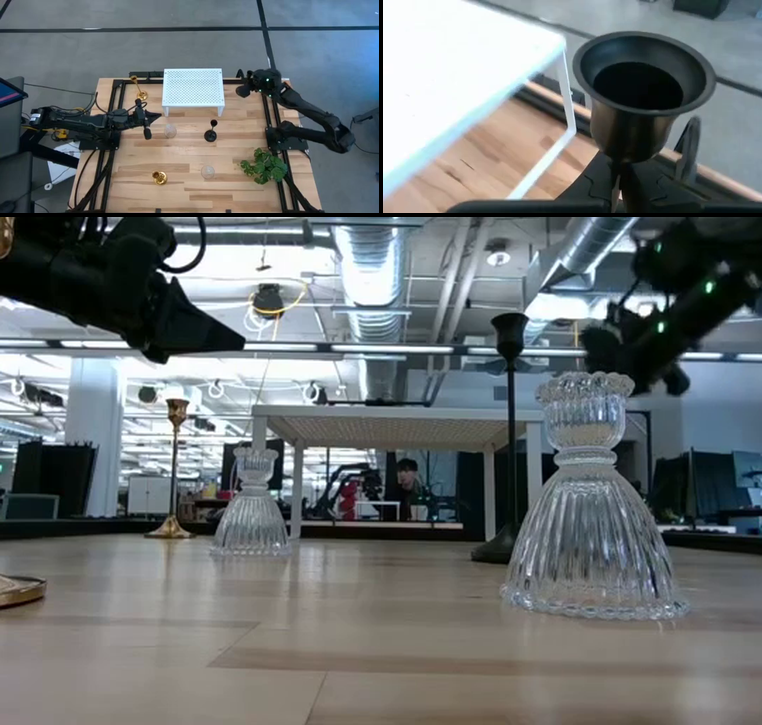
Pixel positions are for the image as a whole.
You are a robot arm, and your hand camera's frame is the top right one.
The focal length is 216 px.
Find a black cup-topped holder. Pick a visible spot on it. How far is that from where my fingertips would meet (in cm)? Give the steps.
Where the fingertips would meet: pixel (616, 157), depth ≈ 10.9 cm
Black cup-topped holder: pixel (641, 89), depth ≈ 9.4 cm
Ahead = object depth − fingertip depth = 9.4 − 10.9 = -1.5 cm
Right of the fingertips ≈ 1.0 cm
Down from the fingertips ≈ -3.2 cm
Distance = √(ahead² + right² + down²) = √((-1.5)² + 1.0² + (-3.2)²) = 3.7 cm
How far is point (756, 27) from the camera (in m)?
2.061
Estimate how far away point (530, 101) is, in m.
0.350
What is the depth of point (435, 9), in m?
0.244
